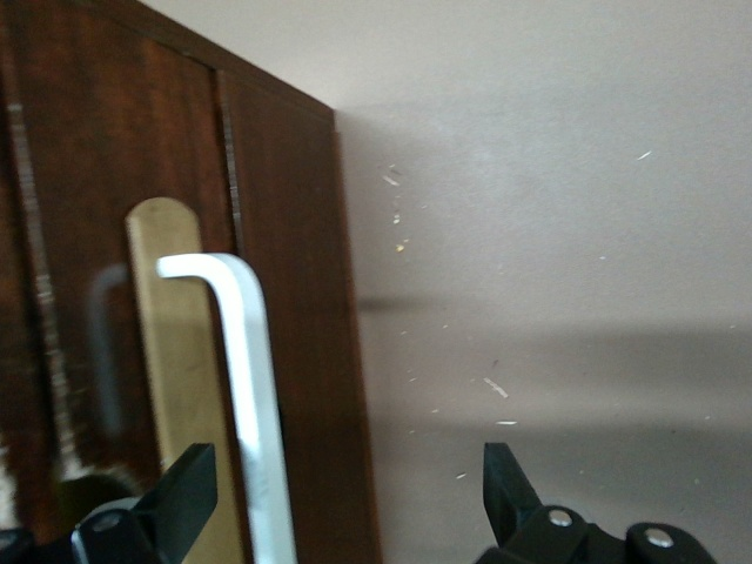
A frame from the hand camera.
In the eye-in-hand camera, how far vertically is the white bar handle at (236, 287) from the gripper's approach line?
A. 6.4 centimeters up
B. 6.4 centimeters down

A

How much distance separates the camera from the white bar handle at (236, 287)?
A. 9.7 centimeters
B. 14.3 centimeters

B

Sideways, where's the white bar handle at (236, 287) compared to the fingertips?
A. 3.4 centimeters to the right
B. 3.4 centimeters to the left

B

